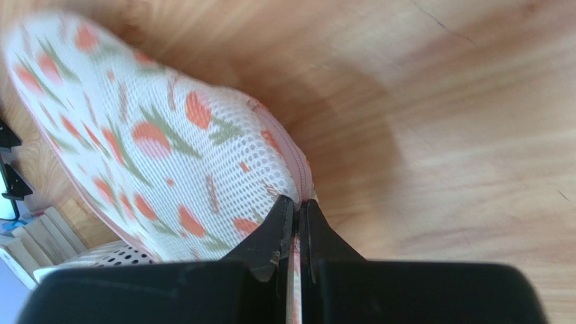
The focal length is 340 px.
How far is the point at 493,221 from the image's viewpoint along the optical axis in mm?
159

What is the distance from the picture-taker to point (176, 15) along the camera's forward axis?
0.683 ft

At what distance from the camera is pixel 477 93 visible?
5.35 inches

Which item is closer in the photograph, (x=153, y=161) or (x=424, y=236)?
(x=424, y=236)

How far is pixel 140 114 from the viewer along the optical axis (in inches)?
8.15

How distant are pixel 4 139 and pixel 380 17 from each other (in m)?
0.57

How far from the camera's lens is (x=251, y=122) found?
15.8 centimetres

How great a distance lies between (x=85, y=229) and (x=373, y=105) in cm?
56.6

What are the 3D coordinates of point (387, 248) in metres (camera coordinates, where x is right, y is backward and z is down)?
(0.062, -0.208, 0.054)

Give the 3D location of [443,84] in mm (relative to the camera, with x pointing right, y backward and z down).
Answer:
(66, -142, -33)

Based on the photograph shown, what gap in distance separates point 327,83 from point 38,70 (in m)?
0.22

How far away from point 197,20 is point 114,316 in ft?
0.65

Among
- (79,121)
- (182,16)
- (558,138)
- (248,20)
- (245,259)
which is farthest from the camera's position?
(79,121)

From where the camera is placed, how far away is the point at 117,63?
20.8cm

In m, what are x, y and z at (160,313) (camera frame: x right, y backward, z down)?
(-0.012, -0.032, 0.014)

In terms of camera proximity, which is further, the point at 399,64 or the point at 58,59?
the point at 58,59

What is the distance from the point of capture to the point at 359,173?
190 mm

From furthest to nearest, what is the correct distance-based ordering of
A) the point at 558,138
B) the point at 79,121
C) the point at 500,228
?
1. the point at 79,121
2. the point at 500,228
3. the point at 558,138

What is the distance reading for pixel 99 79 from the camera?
0.719 feet

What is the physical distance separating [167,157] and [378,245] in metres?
0.14

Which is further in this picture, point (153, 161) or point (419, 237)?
point (153, 161)

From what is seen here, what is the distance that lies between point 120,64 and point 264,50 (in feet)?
0.30

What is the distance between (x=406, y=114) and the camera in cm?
15.8
